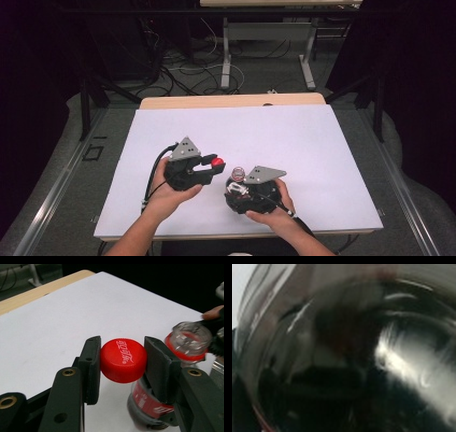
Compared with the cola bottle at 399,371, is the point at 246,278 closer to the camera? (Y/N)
N.
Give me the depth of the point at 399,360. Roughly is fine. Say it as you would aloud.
Seven centimetres.
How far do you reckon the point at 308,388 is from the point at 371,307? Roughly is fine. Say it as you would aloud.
Two centimetres.
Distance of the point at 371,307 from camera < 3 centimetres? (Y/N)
N.
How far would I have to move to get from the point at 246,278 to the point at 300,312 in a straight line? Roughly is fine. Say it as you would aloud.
Twenty-three centimetres.
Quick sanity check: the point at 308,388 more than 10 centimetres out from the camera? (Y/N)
N.
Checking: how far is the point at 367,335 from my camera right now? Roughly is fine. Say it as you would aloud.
Seven centimetres.
